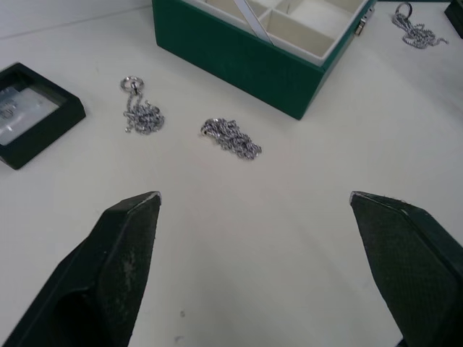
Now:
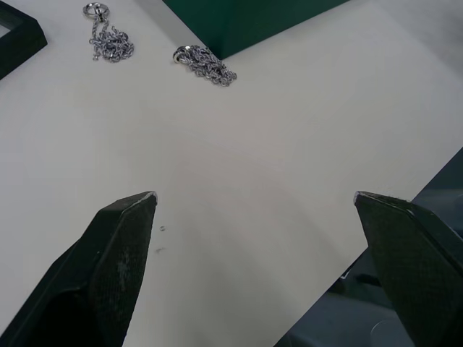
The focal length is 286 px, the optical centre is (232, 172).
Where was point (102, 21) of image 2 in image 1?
[136, 94]
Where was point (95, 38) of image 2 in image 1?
[129, 111]
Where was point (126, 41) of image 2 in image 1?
[158, 114]
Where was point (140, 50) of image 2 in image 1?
[171, 122]
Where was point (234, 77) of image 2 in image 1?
[259, 151]
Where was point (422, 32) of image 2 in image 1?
[447, 103]
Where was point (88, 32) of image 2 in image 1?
[123, 104]
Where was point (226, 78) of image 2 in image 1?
[251, 152]
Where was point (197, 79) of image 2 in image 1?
[223, 153]
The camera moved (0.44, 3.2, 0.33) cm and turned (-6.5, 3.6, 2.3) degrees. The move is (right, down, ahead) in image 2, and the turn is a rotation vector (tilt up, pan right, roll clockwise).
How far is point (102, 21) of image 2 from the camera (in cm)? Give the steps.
Match in image 1: (136, 94)
Lens distortion: small
Corrected for the turn = (136, 94) rotated by (6.5, -3.6, -2.3) degrees = (107, 60)
Shift in y = 60 - 21 = 39 px
Pixels from centre = 60 - 172 = -112 px
Depth = (focal length * move down - pixels from centre * move ahead) / shift = (286 * 3.2 - (-112) * 0.33) / 39 = (915.2 - (-36.96)) / 39 = 952.16 / 39 = 24.4 cm
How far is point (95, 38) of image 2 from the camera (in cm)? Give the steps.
Match in image 1: (129, 111)
Lens distortion: small
Corrected for the turn = (129, 111) rotated by (6.5, -3.6, -2.3) degrees = (101, 79)
Shift in y = 79 - 38 = 41 px
Pixels from centre = 79 - 172 = -93 px
Depth = (focal length * move down - pixels from centre * move ahead) / shift = (286 * 3.2 - (-93) * 0.33) / 41 = (915.2 - (-30.69)) / 41 = 945.89 / 41 = 23.1 cm
